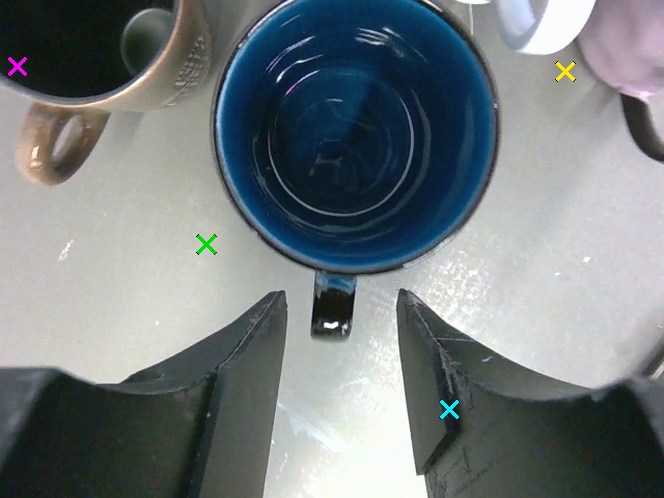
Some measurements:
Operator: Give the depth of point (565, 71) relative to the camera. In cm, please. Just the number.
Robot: 20
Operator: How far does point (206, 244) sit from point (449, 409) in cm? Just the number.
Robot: 17
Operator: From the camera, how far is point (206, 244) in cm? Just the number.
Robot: 21
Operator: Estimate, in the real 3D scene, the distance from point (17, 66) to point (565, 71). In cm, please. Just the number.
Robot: 23
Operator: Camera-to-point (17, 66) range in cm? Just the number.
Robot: 12
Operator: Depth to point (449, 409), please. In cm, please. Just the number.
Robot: 7
